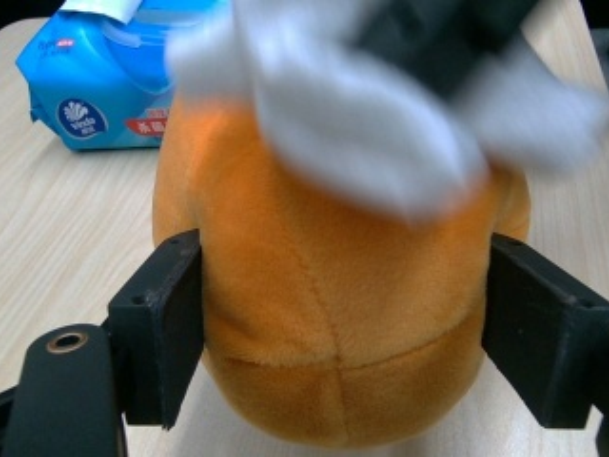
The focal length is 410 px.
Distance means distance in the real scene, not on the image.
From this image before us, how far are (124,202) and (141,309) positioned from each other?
0.210m

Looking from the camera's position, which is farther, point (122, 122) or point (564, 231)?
point (122, 122)

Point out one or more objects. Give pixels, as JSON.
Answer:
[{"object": "toy", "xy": [356, 122]}]

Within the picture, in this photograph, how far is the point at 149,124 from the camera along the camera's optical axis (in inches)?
10.08

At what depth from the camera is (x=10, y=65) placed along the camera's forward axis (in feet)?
1.347

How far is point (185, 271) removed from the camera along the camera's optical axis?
7.6 cm

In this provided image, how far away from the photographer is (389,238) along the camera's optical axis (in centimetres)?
7.3

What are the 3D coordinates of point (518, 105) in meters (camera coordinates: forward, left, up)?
(0.064, -0.033, 0.019)

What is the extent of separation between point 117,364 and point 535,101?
78 millimetres

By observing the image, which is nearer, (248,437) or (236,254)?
(236,254)

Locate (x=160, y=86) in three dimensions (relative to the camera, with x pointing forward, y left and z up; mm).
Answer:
(236, 82, 81)

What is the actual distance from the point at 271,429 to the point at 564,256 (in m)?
0.163

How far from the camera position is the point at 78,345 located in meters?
0.062

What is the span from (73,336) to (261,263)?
32mm

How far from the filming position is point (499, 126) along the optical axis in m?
0.064

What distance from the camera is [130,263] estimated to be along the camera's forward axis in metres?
0.222

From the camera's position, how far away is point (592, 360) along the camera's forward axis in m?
0.068

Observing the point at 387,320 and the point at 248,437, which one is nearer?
the point at 387,320
